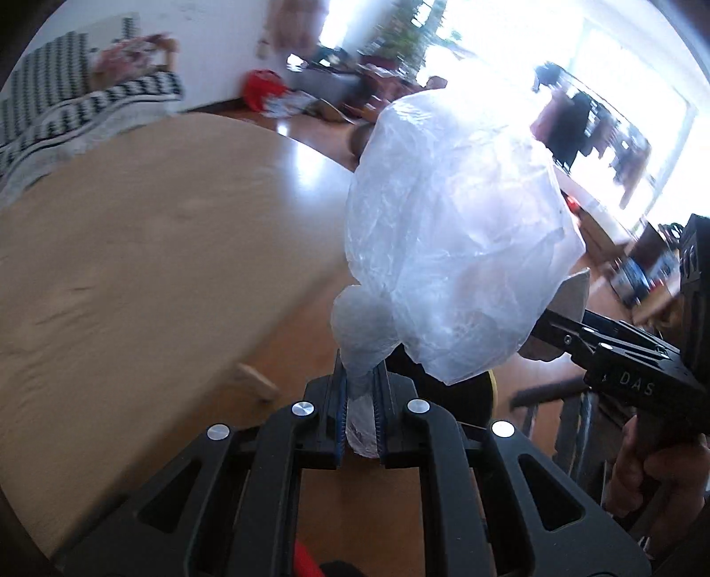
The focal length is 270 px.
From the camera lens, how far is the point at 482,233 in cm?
6.8

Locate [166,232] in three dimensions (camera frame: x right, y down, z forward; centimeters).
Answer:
(-15.9, -4.7, 18.5)

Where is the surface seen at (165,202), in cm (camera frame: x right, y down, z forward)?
(-18.5, -8.4, 20.8)

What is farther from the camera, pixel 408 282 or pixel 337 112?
pixel 337 112

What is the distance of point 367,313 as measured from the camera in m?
0.084

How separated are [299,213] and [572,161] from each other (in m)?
2.454

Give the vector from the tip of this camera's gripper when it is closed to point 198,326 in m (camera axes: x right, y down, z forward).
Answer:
(-0.096, -0.012, 0.015)

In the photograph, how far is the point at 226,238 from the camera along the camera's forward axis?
7.76 inches

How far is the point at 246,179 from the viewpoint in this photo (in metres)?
0.256

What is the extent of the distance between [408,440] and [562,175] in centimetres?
325.0

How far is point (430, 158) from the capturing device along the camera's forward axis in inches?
2.82

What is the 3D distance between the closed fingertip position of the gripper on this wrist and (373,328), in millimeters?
51

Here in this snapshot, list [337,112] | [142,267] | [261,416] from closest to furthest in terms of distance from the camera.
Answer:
[261,416], [142,267], [337,112]

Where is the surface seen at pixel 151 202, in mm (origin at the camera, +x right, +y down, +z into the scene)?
(-203, -85, 205)

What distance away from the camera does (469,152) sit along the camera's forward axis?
70 mm

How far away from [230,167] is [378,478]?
60.0 cm

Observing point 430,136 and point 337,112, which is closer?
point 430,136

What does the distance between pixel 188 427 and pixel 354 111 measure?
228.8 centimetres

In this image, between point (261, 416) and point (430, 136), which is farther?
point (261, 416)

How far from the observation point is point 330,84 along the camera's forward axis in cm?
182.2

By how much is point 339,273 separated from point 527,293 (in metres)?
0.149

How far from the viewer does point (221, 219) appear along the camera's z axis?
20.9 cm

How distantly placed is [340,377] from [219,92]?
87.56 inches

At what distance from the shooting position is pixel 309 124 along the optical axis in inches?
65.03

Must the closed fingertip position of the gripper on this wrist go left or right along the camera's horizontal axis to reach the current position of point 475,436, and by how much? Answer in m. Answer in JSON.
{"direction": "right", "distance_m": 0.035}

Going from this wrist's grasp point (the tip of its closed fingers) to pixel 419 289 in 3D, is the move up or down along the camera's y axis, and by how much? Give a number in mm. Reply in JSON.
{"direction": "up", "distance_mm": 35}

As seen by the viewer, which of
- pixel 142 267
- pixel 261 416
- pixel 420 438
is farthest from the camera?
pixel 142 267
